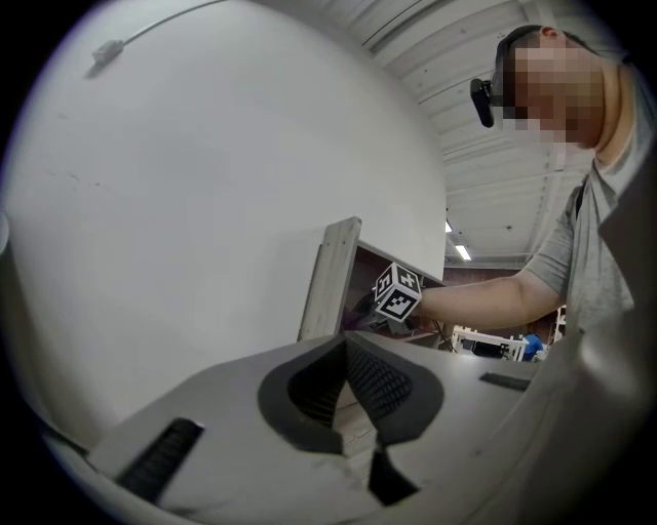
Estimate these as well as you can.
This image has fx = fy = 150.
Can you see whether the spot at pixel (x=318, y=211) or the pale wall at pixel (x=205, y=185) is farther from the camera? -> the spot at pixel (x=318, y=211)
